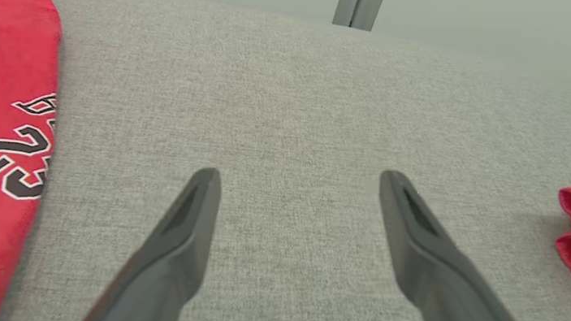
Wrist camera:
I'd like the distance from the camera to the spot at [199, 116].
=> About 226 millimeters.
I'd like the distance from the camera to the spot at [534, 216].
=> About 226 millimeters.
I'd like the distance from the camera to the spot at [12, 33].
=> About 209 millimeters.
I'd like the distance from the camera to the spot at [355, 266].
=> About 177 millimeters.
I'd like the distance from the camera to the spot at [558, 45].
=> About 765 millimeters.
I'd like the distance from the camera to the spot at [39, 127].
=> About 182 millimeters.
